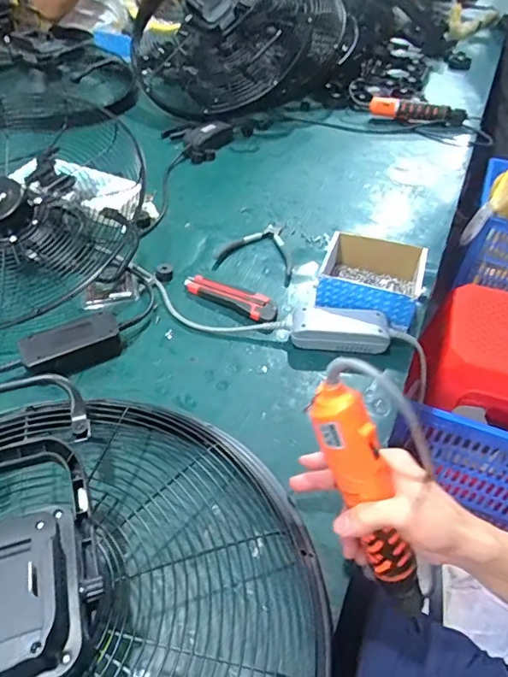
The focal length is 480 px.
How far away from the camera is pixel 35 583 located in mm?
323

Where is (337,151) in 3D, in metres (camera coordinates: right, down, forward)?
(0.178, -0.400, 1.032)

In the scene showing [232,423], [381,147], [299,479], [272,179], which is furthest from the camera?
[381,147]

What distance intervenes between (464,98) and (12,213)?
1.06 m

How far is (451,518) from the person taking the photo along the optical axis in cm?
38.0

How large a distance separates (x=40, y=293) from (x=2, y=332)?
0.258 feet

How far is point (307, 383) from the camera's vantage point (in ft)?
1.95

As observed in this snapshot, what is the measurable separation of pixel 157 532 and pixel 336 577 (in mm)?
174

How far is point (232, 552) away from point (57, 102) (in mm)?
1142

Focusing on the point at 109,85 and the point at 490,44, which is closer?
the point at 109,85

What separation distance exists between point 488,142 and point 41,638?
116.5cm

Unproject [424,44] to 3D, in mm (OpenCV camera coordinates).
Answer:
(526, -909, 1488)

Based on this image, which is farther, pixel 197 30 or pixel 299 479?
pixel 197 30

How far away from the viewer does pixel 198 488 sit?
50.0 cm

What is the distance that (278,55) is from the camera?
106.4 cm

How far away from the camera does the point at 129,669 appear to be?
0.39m

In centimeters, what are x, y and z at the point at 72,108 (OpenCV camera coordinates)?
(-44.1, -55.7, 117.0)

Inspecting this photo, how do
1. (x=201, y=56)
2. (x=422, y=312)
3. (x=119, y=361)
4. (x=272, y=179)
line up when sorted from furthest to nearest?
(x=201, y=56), (x=272, y=179), (x=422, y=312), (x=119, y=361)

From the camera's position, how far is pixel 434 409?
0.97 metres

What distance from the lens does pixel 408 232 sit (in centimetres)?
81.6

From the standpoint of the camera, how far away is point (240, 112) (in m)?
1.11

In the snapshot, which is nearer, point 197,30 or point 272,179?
point 272,179

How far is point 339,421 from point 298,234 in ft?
1.65
